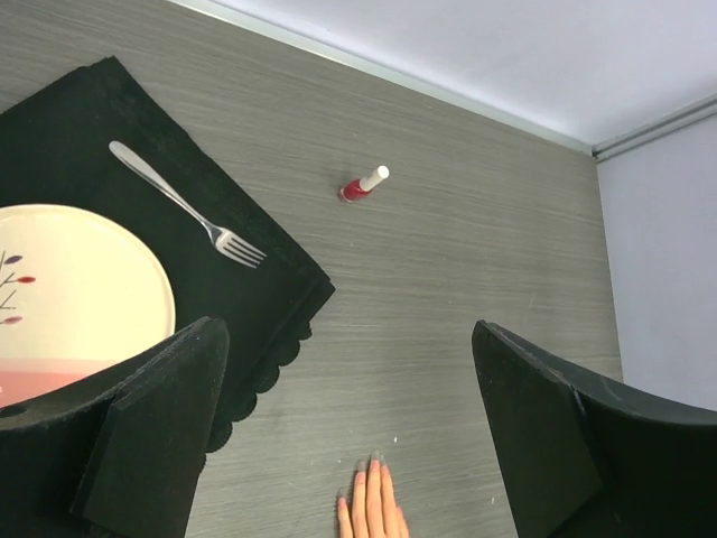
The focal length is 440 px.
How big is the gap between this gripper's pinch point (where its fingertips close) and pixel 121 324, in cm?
34.8

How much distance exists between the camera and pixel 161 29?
0.501 meters

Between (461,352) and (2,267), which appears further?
(461,352)

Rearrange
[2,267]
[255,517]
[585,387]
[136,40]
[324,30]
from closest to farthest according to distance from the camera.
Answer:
[585,387]
[2,267]
[255,517]
[136,40]
[324,30]

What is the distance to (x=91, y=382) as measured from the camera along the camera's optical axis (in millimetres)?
89

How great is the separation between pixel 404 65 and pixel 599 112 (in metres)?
0.402

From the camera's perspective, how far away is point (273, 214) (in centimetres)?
52.7

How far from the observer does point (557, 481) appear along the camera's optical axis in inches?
3.46

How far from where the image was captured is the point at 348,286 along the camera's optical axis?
1.833ft

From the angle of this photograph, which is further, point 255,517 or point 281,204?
point 281,204

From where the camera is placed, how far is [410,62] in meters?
0.670

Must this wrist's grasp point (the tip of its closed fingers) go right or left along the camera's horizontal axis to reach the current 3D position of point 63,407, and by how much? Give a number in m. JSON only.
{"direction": "left", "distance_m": 0.046}

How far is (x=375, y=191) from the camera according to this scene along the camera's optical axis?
608mm

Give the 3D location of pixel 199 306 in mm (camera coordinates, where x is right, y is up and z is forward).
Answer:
(-166, -37, 457)

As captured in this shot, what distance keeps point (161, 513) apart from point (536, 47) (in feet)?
2.420

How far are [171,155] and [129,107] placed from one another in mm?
63

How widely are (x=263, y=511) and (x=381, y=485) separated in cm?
13.9

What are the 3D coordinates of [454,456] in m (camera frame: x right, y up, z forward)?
(0.128, -0.250, 0.590)

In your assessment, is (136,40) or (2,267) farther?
(136,40)

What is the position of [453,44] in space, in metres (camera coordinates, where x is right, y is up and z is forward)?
(0.137, 0.332, 0.639)

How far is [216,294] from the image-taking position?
467 millimetres

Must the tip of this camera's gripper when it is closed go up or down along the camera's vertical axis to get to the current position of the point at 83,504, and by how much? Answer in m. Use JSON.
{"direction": "down", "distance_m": 0.019}

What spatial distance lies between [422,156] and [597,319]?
1.494 feet

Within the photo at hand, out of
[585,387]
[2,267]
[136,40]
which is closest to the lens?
[585,387]

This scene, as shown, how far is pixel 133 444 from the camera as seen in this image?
85mm

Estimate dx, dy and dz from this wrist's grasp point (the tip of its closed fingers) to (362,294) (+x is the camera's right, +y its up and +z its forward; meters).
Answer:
(0.007, -0.011, 0.418)

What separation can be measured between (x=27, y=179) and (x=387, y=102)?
45.9 cm
